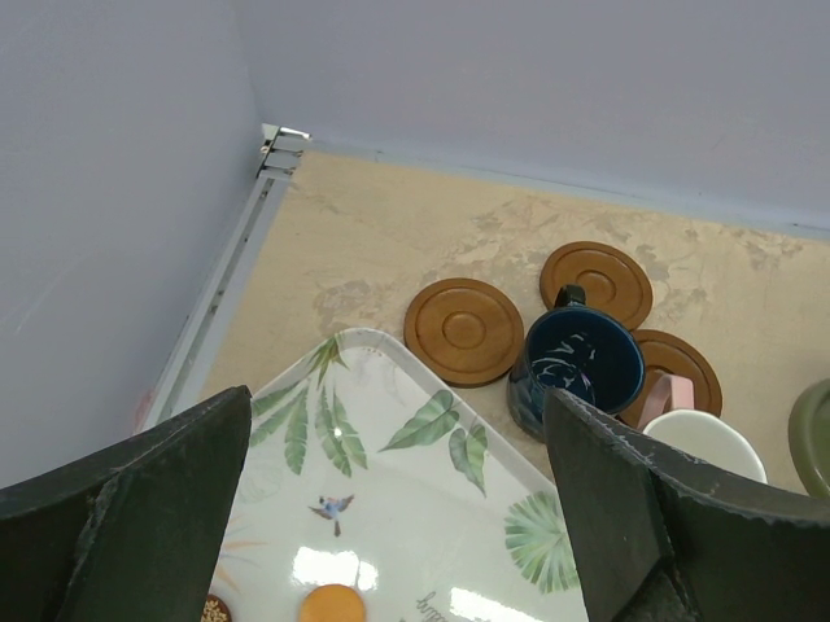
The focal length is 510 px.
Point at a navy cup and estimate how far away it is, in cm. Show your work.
Position in the image: (580, 350)
Edges: (521, 428), (617, 322)
Apparent size = sqrt((617 - 521)**2 + (428 - 322)**2) = 143 px
Physical size ~ 11.3 cm
Distance = focal length * physical size / apparent size = 510 * 11.3 / 143 = 40.3 cm
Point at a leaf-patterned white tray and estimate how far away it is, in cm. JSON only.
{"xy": [379, 489], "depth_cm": 38.7}
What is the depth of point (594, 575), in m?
0.11
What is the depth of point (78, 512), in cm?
7.3
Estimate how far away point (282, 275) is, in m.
0.49
